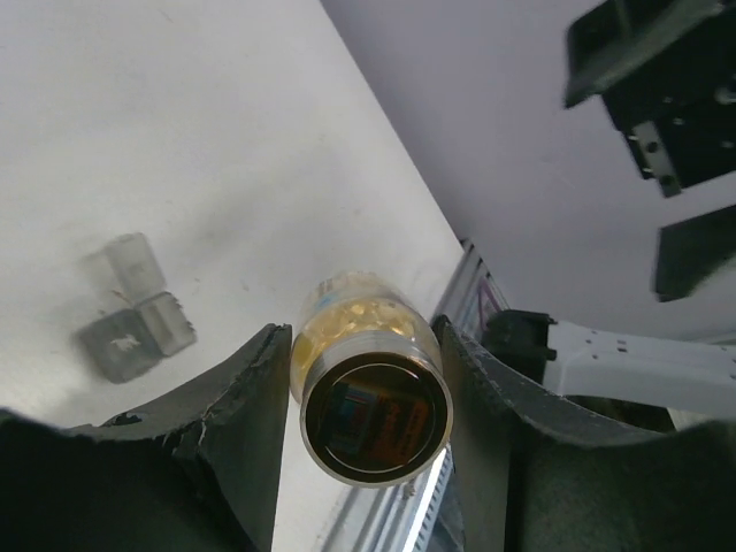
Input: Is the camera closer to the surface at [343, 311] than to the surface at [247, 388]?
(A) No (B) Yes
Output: A
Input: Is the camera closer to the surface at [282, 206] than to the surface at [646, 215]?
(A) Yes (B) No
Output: A
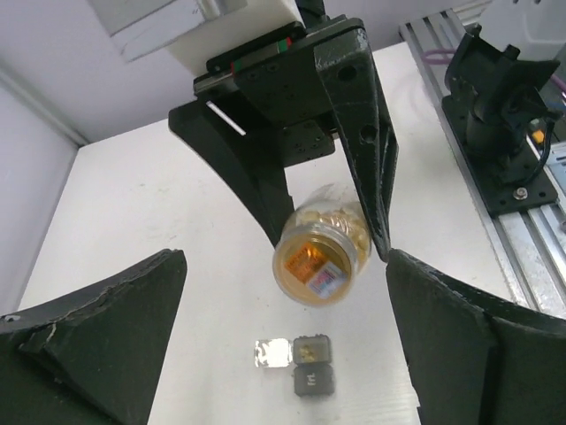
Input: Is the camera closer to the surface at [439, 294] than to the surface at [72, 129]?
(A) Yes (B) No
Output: A
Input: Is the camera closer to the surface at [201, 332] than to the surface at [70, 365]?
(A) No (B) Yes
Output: A
